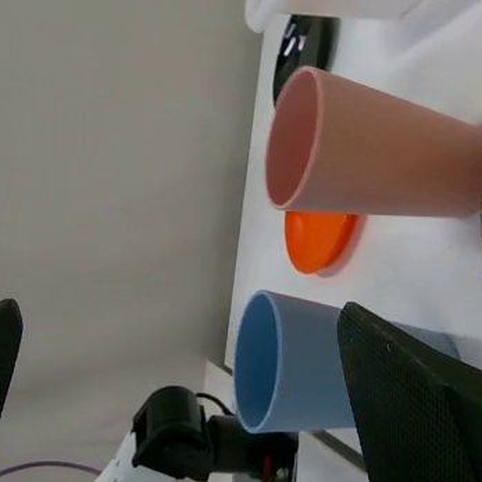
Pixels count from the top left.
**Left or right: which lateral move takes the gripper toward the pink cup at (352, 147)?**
Right.

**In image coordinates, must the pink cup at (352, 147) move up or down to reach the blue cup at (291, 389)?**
Down.

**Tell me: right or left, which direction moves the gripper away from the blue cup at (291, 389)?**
Left.

